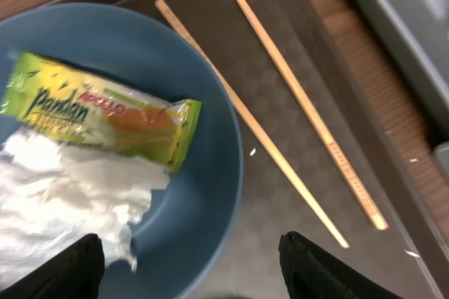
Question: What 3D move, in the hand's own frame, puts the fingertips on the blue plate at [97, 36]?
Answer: Left by 0.063 m / up by 0.061 m / forward by 0.130 m

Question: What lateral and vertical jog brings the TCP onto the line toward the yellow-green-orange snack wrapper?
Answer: Left by 0.070 m / up by 0.016 m

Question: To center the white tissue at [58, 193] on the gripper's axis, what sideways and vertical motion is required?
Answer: Left by 0.085 m / down by 0.030 m

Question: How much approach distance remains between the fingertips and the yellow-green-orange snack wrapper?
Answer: 0.107 m

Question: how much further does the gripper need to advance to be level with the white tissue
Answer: 0.075 m

